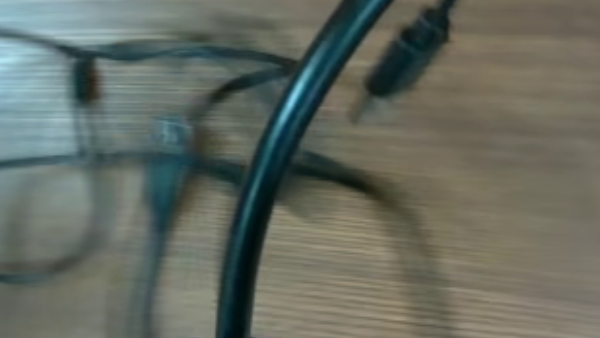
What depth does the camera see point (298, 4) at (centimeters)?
26.6 centimeters.
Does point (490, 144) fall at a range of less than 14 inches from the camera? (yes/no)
Yes.
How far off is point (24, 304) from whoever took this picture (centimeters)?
27.8 centimeters.
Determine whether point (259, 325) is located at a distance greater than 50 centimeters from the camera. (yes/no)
No.
